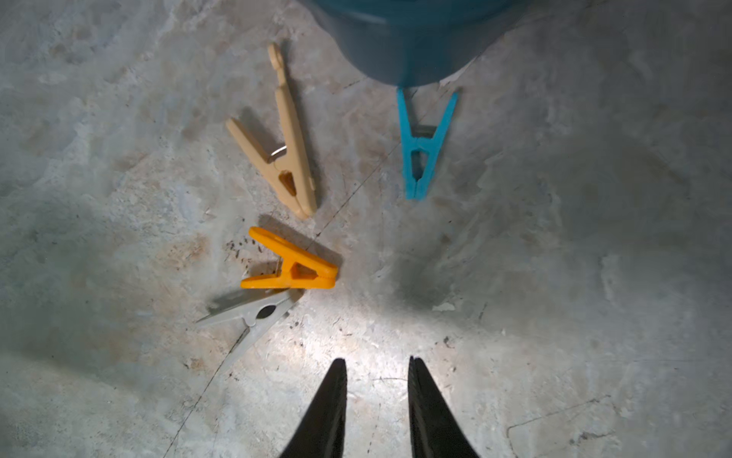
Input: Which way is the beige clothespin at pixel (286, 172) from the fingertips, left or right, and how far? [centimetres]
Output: 4.2 cm to the left
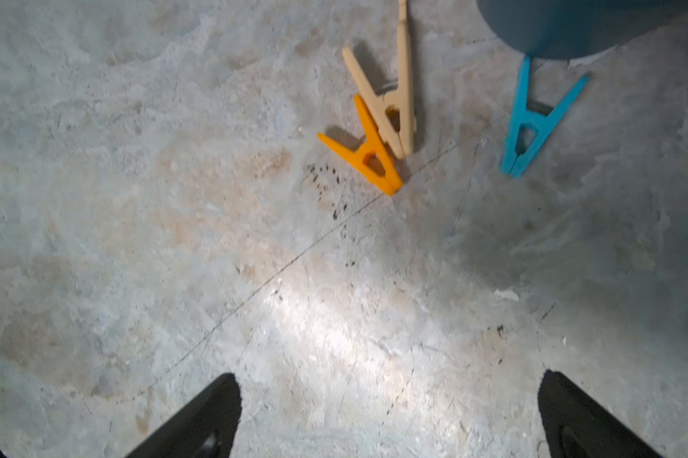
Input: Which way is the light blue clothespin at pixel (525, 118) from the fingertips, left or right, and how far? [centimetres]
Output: 6.5 cm to the right
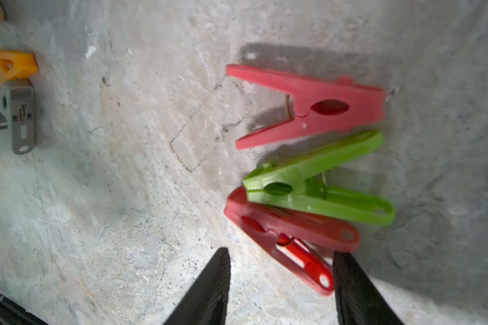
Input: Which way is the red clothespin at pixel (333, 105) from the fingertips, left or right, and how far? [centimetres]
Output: 1.9 cm to the right
